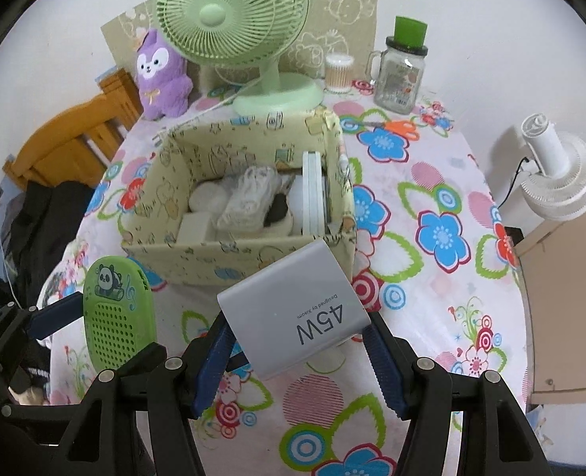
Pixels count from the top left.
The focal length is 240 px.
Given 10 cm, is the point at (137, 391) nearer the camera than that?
Yes.
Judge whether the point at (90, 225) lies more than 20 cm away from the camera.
Yes.
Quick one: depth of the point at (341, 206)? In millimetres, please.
About 184 mm.
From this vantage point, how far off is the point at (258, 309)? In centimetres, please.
About 10.1 cm.
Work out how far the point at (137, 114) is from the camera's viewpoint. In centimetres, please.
About 47.2 cm.
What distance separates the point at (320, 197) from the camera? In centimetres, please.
About 23.7 cm.
